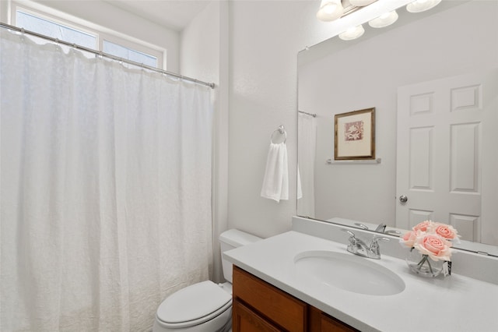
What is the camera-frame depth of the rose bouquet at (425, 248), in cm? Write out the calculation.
Edges: (399, 240), (459, 240)
Physical span across the line of sight ≈ 22.3 cm
Span in the image = 459 - 399 = 60 px
Focal length ≈ 220 px
Distance from the camera = focal length × physical span / span in the image = 220 × 22.3 / 60 = 81.8 cm
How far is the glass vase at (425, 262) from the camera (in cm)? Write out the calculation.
Edges: (406, 256), (448, 274)
Physical span across the line of sight ≈ 17.1 cm
Span in the image = √((448 - 406)² + (274 - 256)²) = 46 px
Distance from the camera = focal length × physical span / span in the image = 220 × 17.1 / 46 = 81.8 cm
